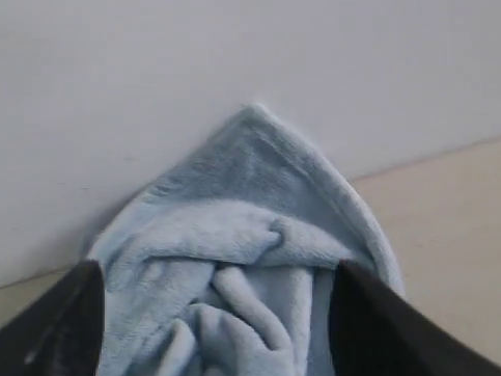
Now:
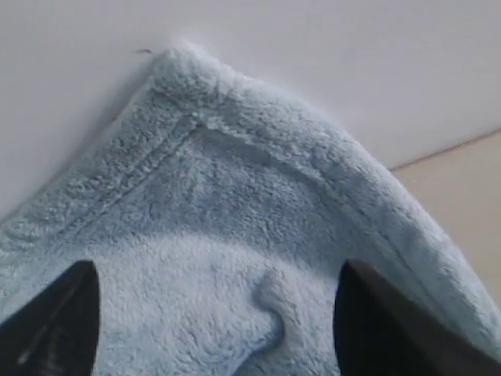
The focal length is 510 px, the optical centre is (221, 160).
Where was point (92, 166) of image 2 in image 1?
[208, 153]
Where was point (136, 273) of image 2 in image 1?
[214, 213]
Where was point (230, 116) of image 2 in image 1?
[271, 135]
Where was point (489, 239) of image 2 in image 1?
[386, 214]
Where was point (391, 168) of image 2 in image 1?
[344, 183]
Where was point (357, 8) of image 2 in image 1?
[327, 97]
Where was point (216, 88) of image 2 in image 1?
[268, 122]
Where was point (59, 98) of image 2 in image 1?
[204, 118]
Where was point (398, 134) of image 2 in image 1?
[348, 165]
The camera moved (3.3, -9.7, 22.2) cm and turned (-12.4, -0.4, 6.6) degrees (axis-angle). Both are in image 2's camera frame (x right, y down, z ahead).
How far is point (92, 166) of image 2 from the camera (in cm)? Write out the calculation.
Same point in image 1: (208, 153)
Lens distortion: small
Corrected for the turn = (208, 153) rotated by (12.4, 0.4, -6.6) degrees = (204, 42)
Disparity in y = 42 - 166 = -124 px
Pixels from centre = 42 - 160 = -118 px
Depth = (focal length * move down - pixels from centre * move ahead) / disparity = (510 * (-9.7) - (-118) * 22.2) / (-124) = (-4947 - (-2619.6)) / (-124) = -2327.4 / (-124) = 18.8 cm
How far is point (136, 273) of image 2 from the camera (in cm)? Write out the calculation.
Same point in image 1: (214, 213)
Lens distortion: small
Corrected for the turn = (214, 213) rotated by (12.4, 0.4, -6.6) degrees = (217, 103)
Disparity in y = 103 - 273 = -170 px
Pixels from centre = 103 - 160 = -57 px
Depth = (focal length * move down - pixels from centre * move ahead) / disparity = (510 * (-9.7) - (-57) * 22.2) / (-170) = (-4947 - (-1265.4)) / (-170) = -3681.6 / (-170) = 21.7 cm
